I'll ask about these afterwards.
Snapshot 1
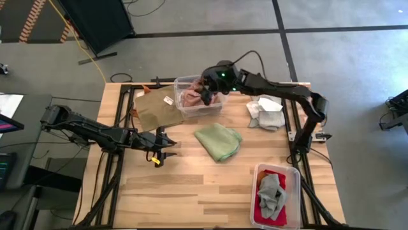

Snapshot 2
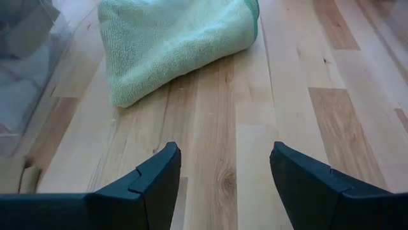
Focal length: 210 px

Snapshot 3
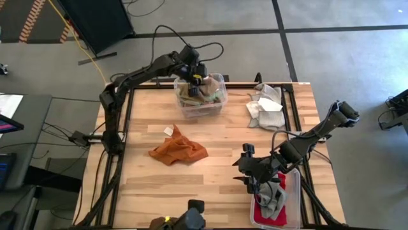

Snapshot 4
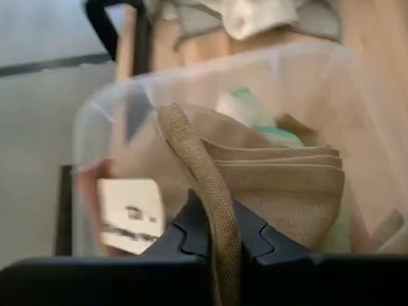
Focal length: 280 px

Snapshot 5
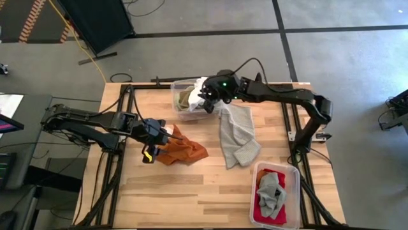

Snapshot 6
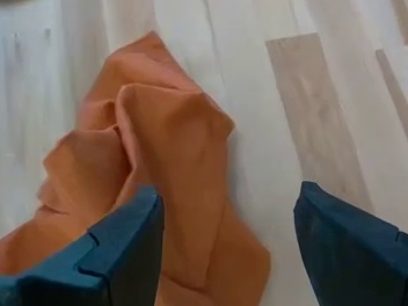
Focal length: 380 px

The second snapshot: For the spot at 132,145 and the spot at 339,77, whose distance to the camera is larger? spot at 339,77
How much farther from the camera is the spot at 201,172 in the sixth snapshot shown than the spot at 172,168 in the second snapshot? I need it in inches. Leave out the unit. 5.7
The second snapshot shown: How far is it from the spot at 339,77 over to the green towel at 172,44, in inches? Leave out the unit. 8.2
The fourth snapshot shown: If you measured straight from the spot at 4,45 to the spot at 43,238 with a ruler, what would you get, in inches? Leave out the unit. 46.5
